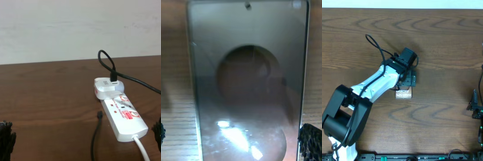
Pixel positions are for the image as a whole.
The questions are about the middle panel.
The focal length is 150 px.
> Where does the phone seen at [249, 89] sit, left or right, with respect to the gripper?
Right
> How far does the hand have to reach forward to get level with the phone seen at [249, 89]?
2.6 cm
